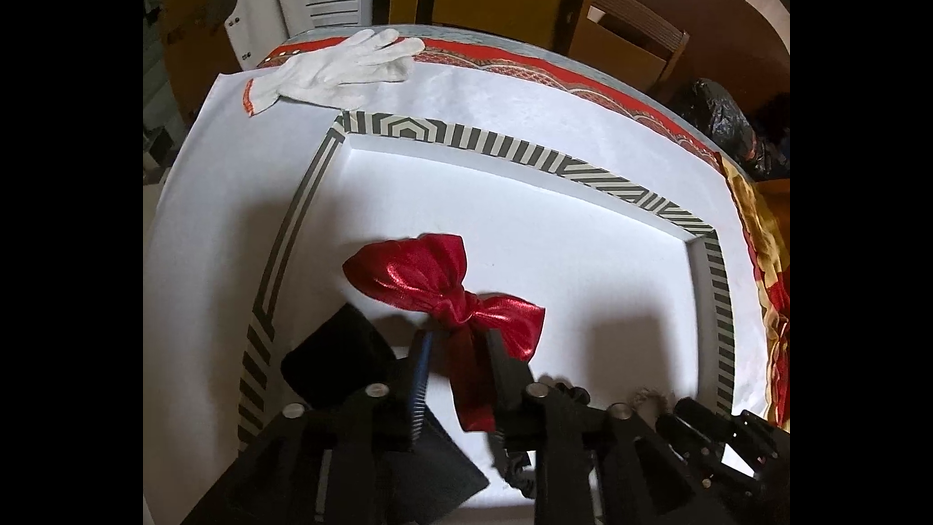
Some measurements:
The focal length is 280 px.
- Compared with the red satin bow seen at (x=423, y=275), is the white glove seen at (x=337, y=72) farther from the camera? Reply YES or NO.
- YES.
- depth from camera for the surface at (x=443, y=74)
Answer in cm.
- 22.6 centimetres.
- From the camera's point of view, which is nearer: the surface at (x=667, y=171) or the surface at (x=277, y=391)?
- The surface at (x=277, y=391).
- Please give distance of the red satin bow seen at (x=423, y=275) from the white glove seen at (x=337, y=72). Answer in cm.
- 22.0 centimetres.
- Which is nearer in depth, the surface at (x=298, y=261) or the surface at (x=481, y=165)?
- The surface at (x=298, y=261).
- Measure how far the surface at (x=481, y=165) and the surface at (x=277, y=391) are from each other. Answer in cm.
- 18.2 centimetres.
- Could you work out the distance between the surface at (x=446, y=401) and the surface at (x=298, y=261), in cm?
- 10.6 centimetres.
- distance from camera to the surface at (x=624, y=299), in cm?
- 17.2 centimetres.
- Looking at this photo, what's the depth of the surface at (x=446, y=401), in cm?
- 12.9 centimetres.
